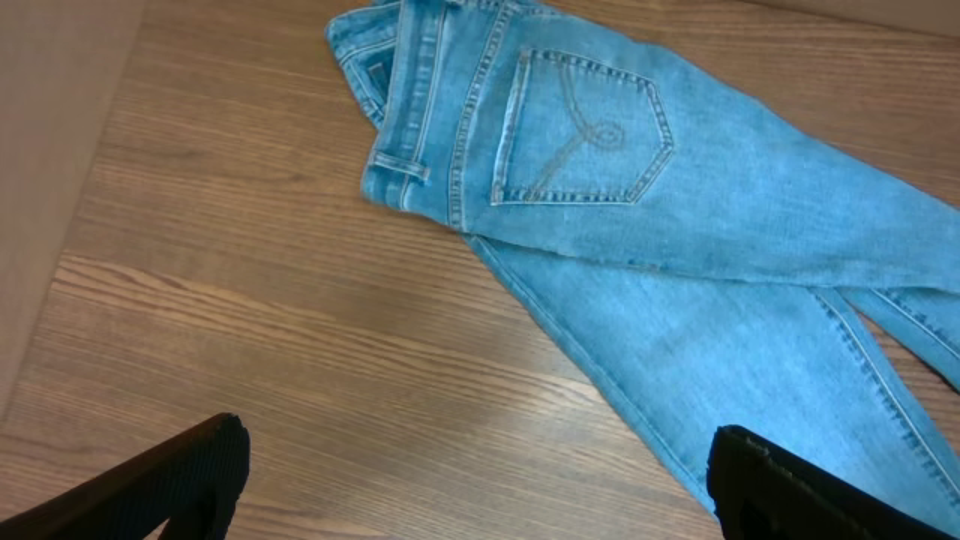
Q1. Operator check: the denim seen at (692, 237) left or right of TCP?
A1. right

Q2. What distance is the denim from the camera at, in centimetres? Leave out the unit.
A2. 40.7

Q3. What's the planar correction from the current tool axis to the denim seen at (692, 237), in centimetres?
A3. right by 17.6 / down by 8.2

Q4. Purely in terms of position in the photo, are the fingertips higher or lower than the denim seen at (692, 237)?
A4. lower

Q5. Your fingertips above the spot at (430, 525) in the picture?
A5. yes

